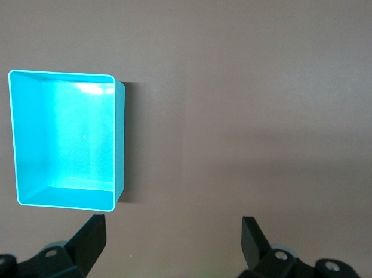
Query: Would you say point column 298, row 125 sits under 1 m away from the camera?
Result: Yep
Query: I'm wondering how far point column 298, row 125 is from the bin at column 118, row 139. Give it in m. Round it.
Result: About 0.47 m
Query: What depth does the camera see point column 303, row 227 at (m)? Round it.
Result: About 0.65 m
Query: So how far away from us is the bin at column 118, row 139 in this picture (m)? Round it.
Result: About 0.58 m
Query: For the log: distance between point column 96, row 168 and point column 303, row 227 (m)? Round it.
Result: About 0.61 m
